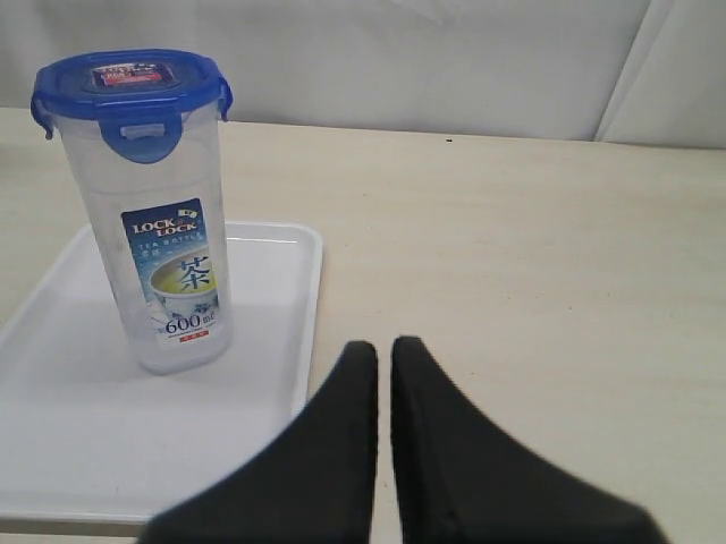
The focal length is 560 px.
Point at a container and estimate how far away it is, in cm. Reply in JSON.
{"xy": [134, 113], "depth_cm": 24.9}
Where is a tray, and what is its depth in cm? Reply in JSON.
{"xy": [107, 442], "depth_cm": 31.5}
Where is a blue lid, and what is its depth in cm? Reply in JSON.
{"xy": [137, 87], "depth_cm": 26.4}
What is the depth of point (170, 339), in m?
0.340
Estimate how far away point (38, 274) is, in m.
0.439
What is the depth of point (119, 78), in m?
0.273
